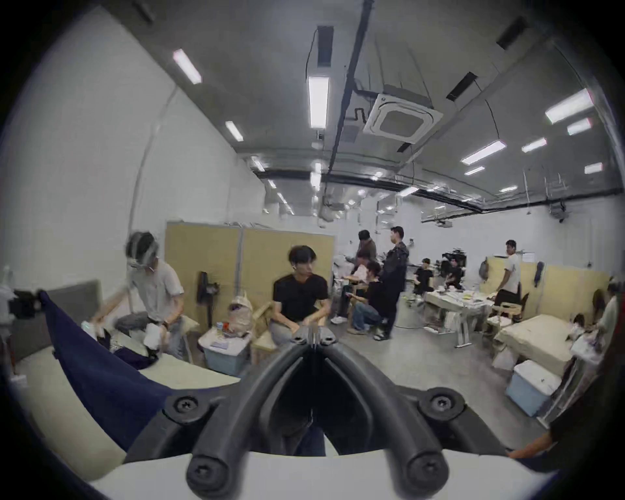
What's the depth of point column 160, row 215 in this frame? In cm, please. 169.3 cm
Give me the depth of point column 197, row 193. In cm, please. 241.3 cm
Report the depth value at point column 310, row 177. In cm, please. 641.7 cm
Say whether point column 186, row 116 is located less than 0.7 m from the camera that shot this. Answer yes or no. no
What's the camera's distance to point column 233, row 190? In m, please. 3.696 m
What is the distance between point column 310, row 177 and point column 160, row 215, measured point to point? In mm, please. 5504 mm
